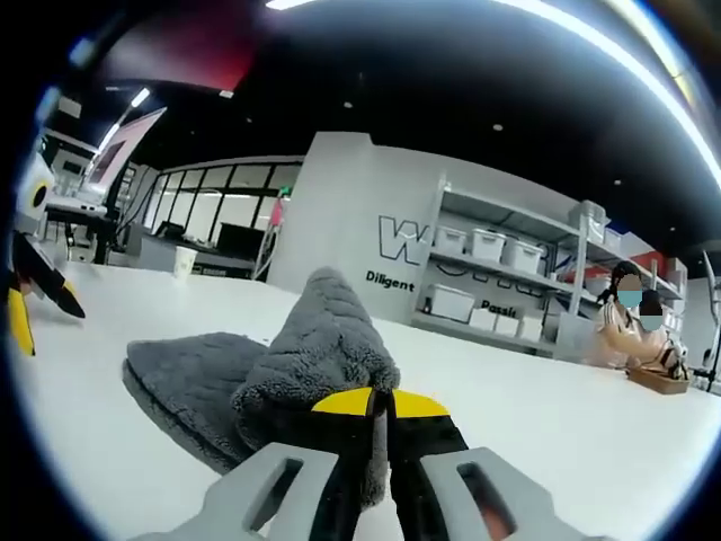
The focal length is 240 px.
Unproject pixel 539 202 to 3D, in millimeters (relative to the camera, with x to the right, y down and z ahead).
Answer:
(2022, -962, 2301)

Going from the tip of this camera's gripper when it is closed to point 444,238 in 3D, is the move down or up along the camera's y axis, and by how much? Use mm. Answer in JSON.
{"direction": "up", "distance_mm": 435}

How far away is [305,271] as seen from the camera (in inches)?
104.18

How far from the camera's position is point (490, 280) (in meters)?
2.40

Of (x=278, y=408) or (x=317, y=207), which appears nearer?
(x=278, y=408)

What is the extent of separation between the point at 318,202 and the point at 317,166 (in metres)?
0.50

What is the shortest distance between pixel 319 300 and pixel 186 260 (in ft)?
2.02

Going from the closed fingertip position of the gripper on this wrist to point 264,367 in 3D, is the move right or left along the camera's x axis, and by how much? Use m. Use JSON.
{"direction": "left", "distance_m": 0.064}

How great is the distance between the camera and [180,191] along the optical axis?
4039 mm

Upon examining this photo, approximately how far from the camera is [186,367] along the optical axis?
13.3cm

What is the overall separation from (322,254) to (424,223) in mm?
1184

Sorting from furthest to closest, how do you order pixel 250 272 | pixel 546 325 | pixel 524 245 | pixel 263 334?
pixel 250 272 → pixel 546 325 → pixel 524 245 → pixel 263 334

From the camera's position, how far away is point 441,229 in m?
2.06

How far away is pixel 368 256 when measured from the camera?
2643 mm

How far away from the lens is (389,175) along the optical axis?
2639 millimetres

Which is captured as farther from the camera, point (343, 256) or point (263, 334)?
point (343, 256)

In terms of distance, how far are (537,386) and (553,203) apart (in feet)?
9.64

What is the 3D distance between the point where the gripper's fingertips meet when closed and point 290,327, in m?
0.07

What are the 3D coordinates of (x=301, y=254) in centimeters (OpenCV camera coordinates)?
(-83.9, -30.5, 265.0)

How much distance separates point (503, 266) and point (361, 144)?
2.19 m

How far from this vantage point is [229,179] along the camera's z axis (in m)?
3.73

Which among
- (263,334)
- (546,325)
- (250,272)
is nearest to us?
(263,334)

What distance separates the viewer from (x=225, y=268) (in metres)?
2.28

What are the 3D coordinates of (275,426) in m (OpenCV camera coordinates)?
(-0.049, 0.072, 0.095)

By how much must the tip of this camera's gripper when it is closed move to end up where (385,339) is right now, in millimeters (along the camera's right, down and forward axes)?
(17, 89, 442)

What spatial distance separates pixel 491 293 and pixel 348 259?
1638 mm

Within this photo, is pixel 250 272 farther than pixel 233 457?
Yes
